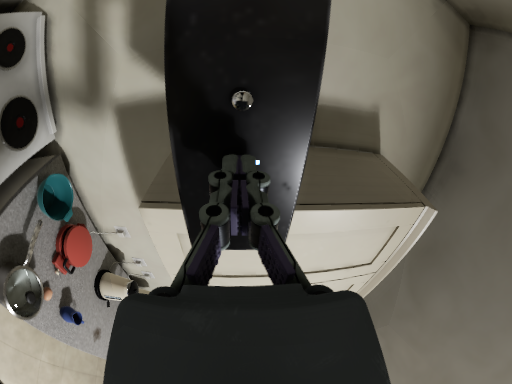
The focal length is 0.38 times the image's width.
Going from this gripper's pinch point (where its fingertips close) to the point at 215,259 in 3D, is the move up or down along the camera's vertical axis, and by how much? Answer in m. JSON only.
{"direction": "down", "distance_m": 0.042}

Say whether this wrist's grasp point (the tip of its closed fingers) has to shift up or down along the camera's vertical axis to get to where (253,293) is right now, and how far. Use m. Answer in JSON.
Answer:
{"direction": "down", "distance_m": 0.039}

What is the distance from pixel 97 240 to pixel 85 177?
37.7 cm

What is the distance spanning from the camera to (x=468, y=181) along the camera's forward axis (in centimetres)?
51.9

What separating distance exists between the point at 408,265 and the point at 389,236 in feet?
2.408

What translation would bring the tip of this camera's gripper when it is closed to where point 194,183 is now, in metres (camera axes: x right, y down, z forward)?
(-0.042, 0.002, 0.028)

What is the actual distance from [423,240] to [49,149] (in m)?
1.963

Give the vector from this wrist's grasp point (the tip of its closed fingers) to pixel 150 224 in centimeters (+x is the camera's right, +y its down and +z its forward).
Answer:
(-21.2, 7.8, 23.4)

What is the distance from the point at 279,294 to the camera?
0.172 ft

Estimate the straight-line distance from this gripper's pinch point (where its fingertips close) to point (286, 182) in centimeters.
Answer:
5.2

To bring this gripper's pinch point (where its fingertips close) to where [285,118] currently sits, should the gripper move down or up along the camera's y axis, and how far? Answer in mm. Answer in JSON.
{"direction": "up", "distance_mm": 45}

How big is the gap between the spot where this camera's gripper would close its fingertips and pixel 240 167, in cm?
1.1

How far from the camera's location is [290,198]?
7.29 inches

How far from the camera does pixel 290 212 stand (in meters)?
0.196

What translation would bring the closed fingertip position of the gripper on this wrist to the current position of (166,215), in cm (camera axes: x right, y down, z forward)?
(-16.5, 5.6, 22.1)

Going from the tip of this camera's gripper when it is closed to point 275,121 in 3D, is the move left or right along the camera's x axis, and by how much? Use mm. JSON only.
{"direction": "right", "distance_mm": 27}

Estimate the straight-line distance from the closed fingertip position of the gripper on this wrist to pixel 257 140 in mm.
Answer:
34

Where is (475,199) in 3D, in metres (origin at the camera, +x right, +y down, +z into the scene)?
(0.976, 0.033, 0.478)

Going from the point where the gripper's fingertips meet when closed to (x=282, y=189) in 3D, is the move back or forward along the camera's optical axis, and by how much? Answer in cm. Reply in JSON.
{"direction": "forward", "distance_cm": 3.9}

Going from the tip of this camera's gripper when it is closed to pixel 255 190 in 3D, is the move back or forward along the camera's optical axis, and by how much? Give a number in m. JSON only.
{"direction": "back", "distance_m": 0.027}
